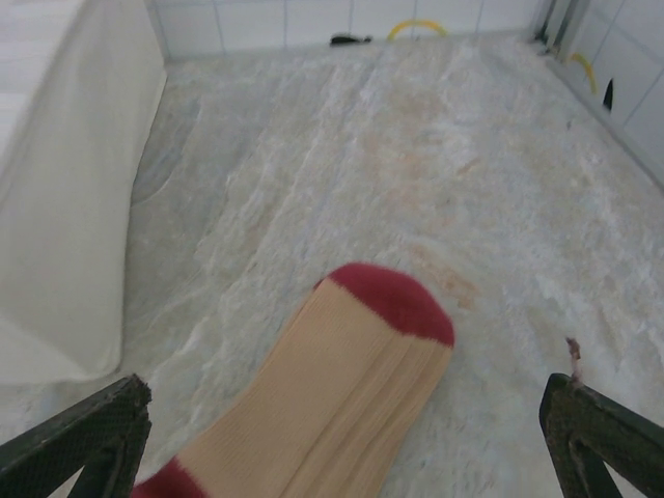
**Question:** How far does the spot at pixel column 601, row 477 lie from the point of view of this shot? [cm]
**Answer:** 7.9 centimetres.

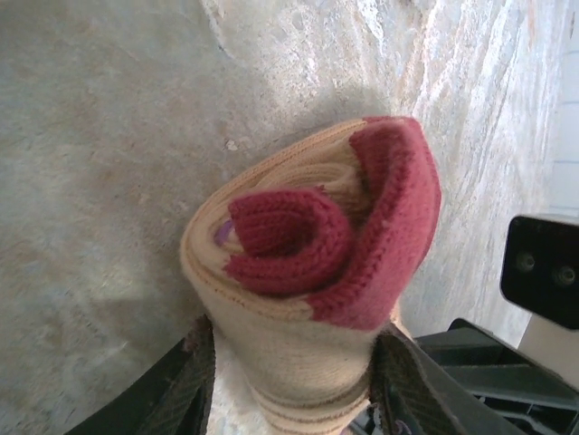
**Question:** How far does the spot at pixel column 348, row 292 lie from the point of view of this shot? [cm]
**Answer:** 7.3 centimetres.

